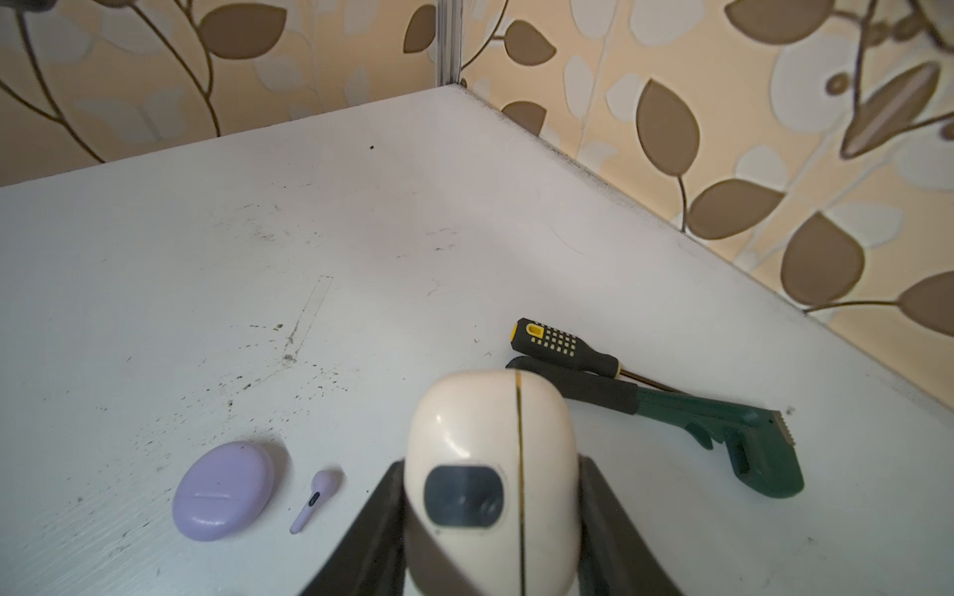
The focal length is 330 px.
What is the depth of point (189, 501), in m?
0.188
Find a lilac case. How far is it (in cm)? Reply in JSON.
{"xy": [223, 491], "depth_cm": 19.2}
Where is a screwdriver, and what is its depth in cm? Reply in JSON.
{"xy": [538, 340], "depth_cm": 27.4}
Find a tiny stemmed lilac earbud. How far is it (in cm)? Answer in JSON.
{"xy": [326, 481], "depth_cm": 21.1}
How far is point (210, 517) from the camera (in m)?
0.185
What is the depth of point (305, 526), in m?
0.204
